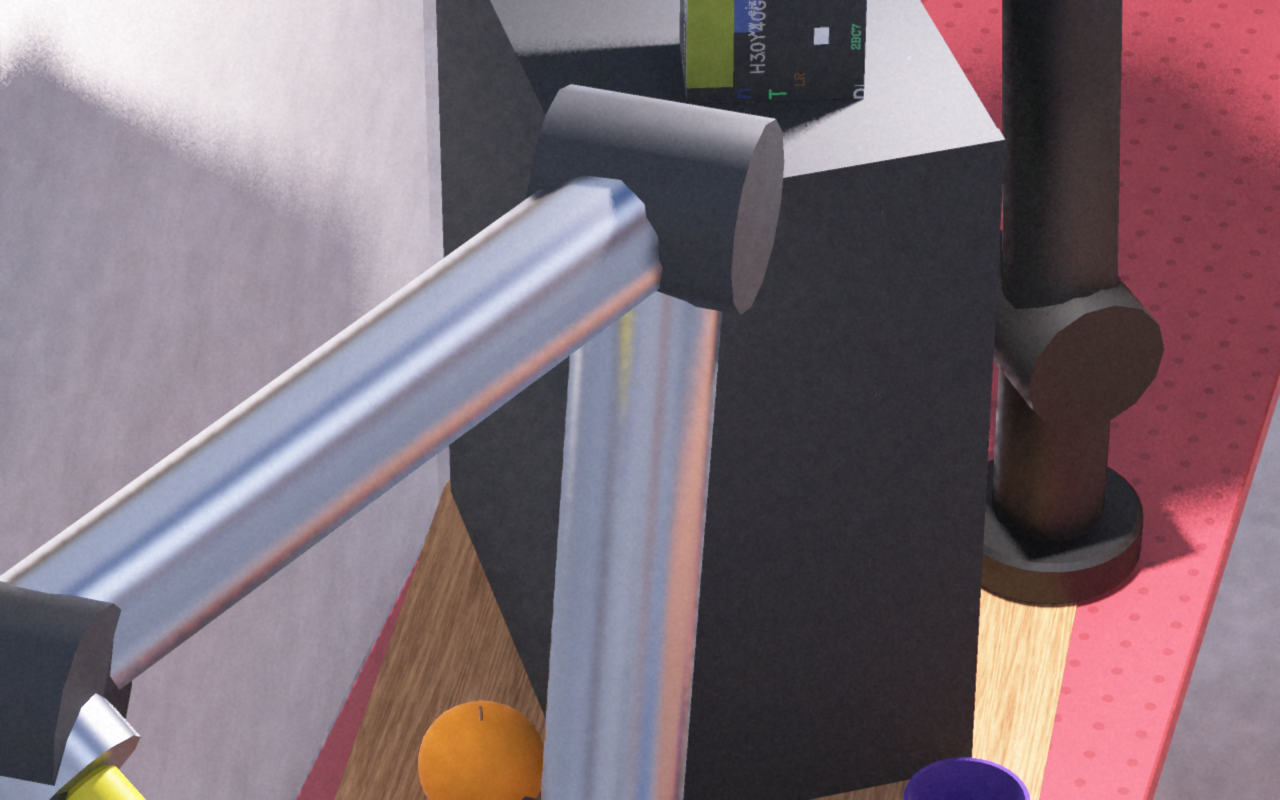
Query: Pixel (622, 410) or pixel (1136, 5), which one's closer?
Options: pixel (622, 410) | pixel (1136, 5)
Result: pixel (622, 410)
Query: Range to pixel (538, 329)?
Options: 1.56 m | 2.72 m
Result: 2.72 m
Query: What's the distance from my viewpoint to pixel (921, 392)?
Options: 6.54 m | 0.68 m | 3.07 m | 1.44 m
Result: 3.07 m
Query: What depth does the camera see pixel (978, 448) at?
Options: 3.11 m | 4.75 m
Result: 3.11 m
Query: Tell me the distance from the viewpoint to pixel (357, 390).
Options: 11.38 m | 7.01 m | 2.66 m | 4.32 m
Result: 2.66 m
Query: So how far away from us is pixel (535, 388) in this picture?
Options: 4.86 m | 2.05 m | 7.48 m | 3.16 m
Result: 3.16 m
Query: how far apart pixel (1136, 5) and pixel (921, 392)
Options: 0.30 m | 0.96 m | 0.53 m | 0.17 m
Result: 0.96 m
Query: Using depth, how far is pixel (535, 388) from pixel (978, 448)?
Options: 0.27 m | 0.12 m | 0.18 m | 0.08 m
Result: 0.27 m
